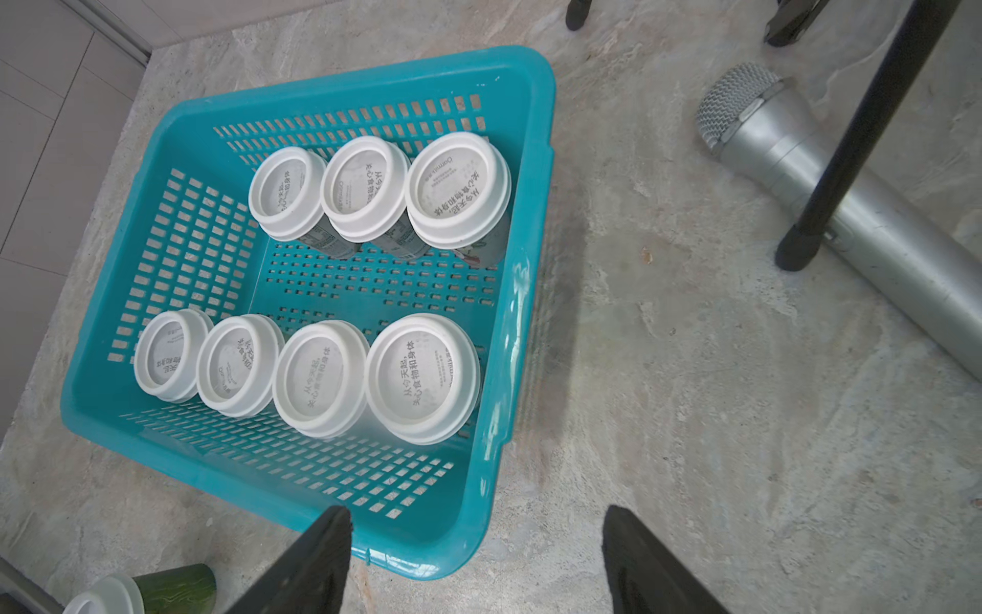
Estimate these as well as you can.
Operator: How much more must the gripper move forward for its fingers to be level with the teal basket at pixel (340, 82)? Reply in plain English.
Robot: The approach depth from the fingertips to the teal basket at pixel (340, 82) is about 22.1 cm.
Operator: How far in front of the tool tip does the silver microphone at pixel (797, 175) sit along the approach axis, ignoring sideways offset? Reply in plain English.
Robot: Only counting the approach direction, the silver microphone at pixel (797, 175) is forward of the fingertip plane by 15.8 cm.
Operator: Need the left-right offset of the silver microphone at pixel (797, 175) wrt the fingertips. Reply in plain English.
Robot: To line the gripper up with the silver microphone at pixel (797, 175), it needs to move 18.8 cm right.
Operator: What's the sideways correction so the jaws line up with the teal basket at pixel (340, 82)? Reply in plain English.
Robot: For the fingers to line up with the teal basket at pixel (340, 82), the hand should shift 9.7 cm left.
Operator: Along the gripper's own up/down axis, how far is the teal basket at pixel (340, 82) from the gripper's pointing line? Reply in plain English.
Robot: In the end effector frame, the vertical misalignment between the approach axis and the teal basket at pixel (340, 82) is 12.1 cm up.
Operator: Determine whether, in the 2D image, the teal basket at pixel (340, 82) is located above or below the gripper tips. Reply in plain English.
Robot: The teal basket at pixel (340, 82) appears above the gripper tips in the 2D image.
